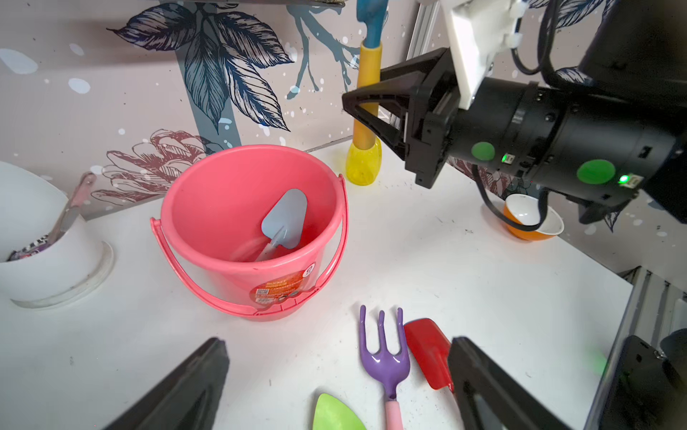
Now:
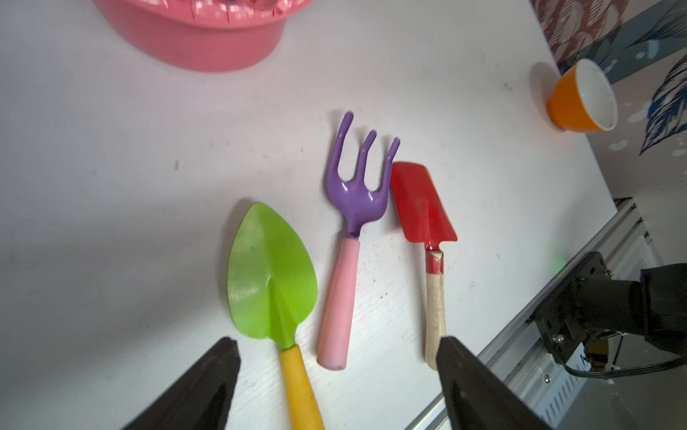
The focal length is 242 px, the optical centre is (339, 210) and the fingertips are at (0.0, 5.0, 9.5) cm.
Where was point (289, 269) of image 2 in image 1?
out of view
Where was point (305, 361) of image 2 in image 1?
out of view
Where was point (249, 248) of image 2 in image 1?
out of view
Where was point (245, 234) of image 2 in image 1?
[318, 421]
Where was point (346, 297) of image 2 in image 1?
out of view
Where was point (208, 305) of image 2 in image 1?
out of view
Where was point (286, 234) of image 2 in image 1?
[345, 412]
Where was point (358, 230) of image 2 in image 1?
[394, 391]
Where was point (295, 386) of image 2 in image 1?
out of view
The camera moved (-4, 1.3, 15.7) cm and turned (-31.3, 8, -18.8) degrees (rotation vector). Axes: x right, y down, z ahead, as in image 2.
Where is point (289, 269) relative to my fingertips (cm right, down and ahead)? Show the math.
Same point in image 1: out of view, so can't triangulate
Depth: about 20.8 cm
Right of the camera: about -4.3 cm
Down from the camera: about 4.8 cm
Offset = (right, down, depth) - fingertips = (-4.3, 4.8, 20.8) - (0.0, 5.0, 9.5) = (-4.3, -0.2, 11.3) cm
Between the fingers? no
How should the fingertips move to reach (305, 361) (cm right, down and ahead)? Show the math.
Same point in image 1: out of view, so can't triangulate
Depth: about 20.7 cm
Right of the camera: about -2.9 cm
Down from the camera: about 12.2 cm
Offset = (right, down, depth) - fingertips = (-2.9, 12.2, 20.7) - (0.0, 5.0, 9.5) = (-2.9, 7.2, 11.2) cm
Between the fingers? no
